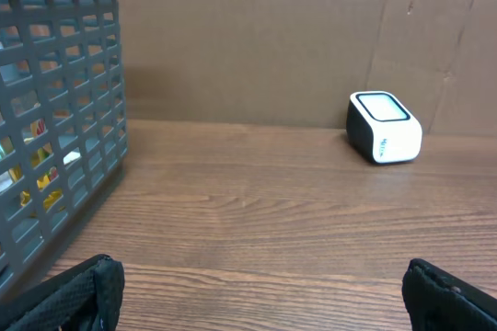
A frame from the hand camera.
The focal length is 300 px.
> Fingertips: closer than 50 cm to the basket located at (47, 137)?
yep
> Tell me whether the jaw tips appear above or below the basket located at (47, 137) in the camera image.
below
